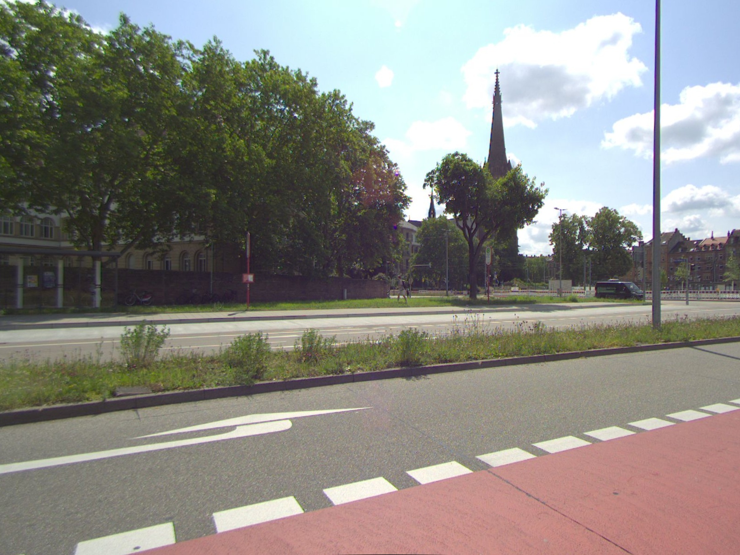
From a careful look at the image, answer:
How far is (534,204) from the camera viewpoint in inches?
1297

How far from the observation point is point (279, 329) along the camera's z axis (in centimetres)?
1438

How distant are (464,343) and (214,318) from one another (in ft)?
42.6

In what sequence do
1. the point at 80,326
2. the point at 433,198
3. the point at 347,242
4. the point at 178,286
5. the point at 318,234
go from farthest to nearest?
the point at 347,242
the point at 318,234
the point at 433,198
the point at 178,286
the point at 80,326

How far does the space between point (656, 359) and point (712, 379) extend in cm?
170

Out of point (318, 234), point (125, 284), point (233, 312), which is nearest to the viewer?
point (233, 312)

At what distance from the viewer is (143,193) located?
27307mm

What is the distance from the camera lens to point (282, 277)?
40.9 m

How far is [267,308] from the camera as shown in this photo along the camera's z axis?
21.4m

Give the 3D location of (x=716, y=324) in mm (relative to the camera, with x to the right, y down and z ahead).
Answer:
(10060, 1302, 12713)

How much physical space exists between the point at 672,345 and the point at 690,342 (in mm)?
932

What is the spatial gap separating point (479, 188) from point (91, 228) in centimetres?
2637

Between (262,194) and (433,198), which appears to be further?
(433,198)

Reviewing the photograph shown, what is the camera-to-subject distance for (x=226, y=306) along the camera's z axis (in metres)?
21.7

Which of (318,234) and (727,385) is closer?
(727,385)

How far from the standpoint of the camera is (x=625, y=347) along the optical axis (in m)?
9.53

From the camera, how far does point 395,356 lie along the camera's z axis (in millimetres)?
7468

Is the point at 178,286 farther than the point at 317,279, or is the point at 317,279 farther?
the point at 317,279

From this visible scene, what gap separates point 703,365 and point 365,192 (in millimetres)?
40829

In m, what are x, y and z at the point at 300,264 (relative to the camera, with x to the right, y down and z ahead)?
(-6.25, -1.11, 41.72)

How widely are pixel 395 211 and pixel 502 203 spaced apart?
16206 mm

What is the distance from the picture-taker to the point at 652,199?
1198 centimetres

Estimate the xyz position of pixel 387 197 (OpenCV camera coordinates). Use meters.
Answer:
(1.85, -8.08, 47.96)
